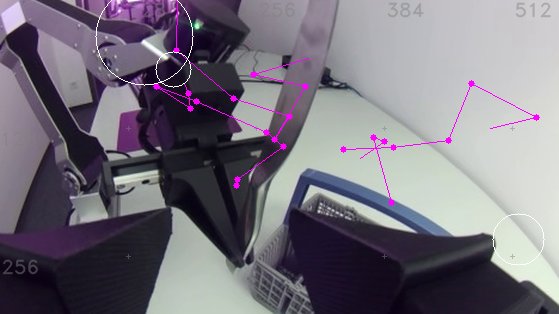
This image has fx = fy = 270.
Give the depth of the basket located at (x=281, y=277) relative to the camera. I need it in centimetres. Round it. approximately 29 cm
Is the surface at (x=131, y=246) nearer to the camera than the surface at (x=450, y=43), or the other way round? the surface at (x=131, y=246)
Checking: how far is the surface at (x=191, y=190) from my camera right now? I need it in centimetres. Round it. approximately 18 cm
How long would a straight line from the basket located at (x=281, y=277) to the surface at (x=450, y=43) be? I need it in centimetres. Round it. approximately 76 cm
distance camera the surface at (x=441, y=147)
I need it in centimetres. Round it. approximately 76 cm
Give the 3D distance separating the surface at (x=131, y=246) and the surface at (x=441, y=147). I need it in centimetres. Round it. approximately 89 cm
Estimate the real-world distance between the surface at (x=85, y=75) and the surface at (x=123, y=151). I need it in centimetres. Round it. approximately 235 cm
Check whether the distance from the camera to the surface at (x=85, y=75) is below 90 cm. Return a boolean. false
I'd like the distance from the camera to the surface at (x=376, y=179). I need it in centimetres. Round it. approximately 63 cm
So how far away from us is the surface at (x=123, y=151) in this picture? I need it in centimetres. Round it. approximately 63 cm
